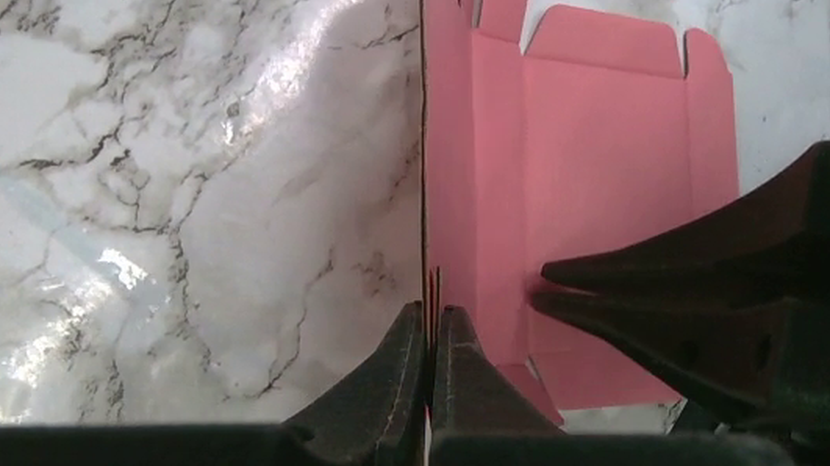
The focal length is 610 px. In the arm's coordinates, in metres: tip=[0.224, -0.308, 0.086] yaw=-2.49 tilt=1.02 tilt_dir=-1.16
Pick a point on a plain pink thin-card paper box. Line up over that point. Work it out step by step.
Plain pink thin-card paper box: pixel (615, 172)
Going straight down, the gripper lands at: (371, 315)
Offset right in the picture ≈ 0.099 m
Offset up in the picture ≈ 0.057 m
Picture right, in the arm's axes = (cos(yaw), sin(yaw)) = (cos(-2.49), sin(-2.49)) = (-0.795, -0.606)
Picture up, in the arm's axes = (-sin(yaw), cos(yaw)) = (0.606, -0.795)
Move = offset right × picture right + offset up × picture up = 0.099 × (-0.795, -0.606) + 0.057 × (0.606, -0.795) = (-0.044, -0.105) m
Goal = tip + move = (0.224, -0.308) + (-0.044, -0.105) = (0.180, -0.413) m
Length of the move = √((-0.044)² + (-0.105)²) = 0.114 m
Lined up already (within 0.02 m)? 0.114 ≥ 0.02, so no
